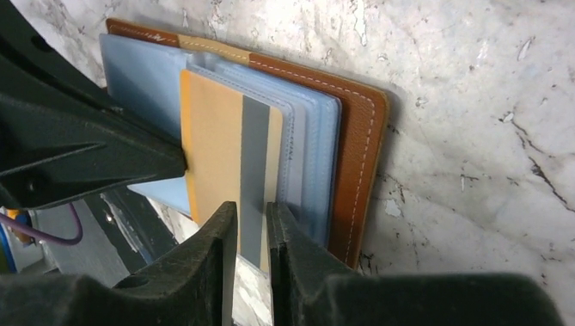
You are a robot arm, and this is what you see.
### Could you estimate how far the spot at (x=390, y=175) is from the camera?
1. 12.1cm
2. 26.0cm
1

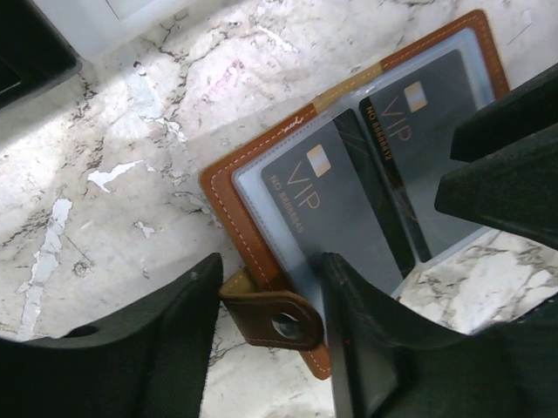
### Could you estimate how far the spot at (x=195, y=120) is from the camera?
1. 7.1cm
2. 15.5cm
2

